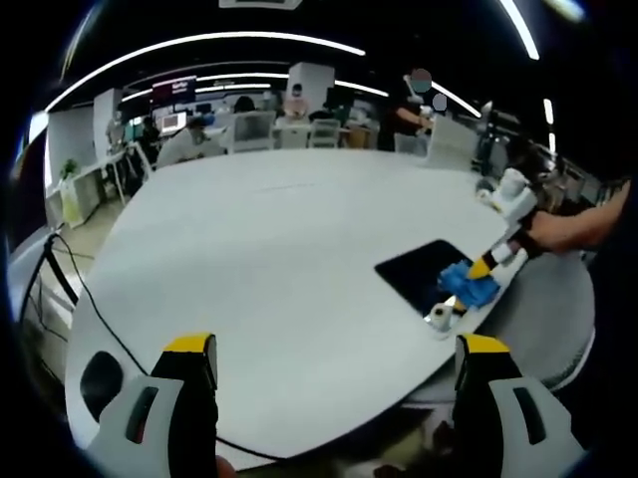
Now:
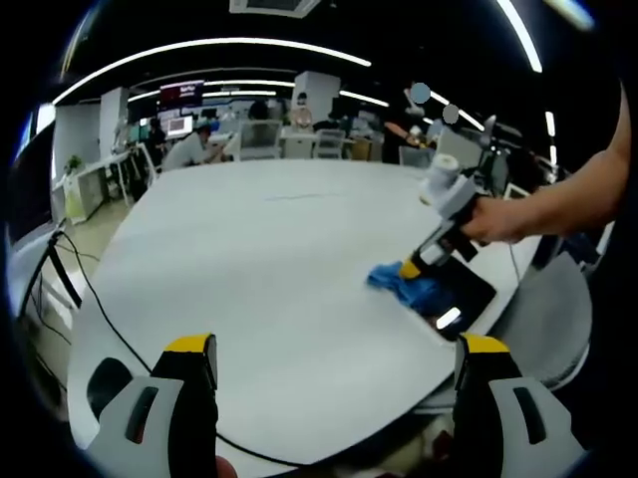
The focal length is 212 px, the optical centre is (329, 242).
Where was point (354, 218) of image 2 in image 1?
[344, 205]
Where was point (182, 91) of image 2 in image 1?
[175, 87]
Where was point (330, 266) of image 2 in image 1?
[316, 254]
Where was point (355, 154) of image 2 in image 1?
[351, 143]
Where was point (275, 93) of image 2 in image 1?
[269, 85]
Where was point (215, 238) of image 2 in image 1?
[204, 230]
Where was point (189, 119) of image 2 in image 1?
[183, 115]
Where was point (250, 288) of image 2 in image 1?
[235, 278]
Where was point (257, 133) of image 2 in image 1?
[250, 126]
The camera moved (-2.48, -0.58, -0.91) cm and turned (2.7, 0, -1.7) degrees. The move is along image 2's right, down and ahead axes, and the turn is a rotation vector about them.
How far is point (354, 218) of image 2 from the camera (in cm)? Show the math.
In image 1: (344, 205)
Lens distortion: small
With the camera's turn undone = (344, 205) rotated by (-2.7, 0, 1.7) degrees = (345, 216)
Parallax in x = 345 − 354 = -9 px, too small to triangulate
Depth ≈ 56.2 cm
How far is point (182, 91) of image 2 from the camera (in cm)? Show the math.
In image 1: (175, 87)
Lens distortion: too large to triangulate
Depth ≈ 164.7 cm
